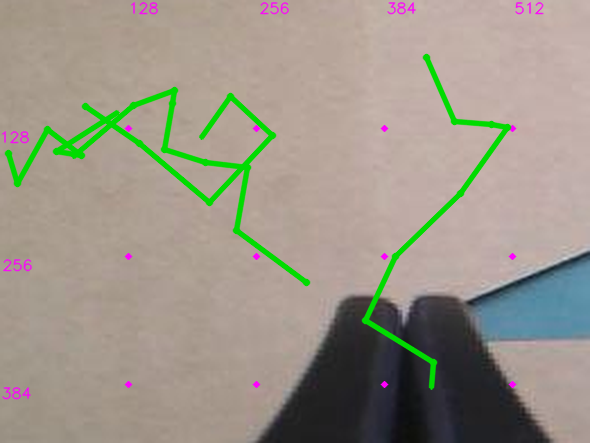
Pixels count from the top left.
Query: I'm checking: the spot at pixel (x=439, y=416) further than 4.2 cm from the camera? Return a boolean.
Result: true
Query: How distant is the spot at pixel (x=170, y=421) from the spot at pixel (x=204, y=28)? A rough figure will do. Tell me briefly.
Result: Close to 8 cm.
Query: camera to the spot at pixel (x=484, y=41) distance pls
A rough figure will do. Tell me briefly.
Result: Estimated at 24 cm.
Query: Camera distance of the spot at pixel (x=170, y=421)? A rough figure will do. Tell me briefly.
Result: Estimated at 22 cm.
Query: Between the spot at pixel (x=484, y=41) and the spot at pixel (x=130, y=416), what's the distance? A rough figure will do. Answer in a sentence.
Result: I'd say 10 cm.
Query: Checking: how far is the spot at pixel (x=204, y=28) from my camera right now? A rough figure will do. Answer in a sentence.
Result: It's 24 cm away.
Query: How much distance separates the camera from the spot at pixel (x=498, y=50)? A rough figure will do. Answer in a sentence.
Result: I'd estimate 23 cm.
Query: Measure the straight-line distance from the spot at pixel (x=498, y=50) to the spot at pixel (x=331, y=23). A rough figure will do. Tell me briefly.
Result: Close to 4 cm.
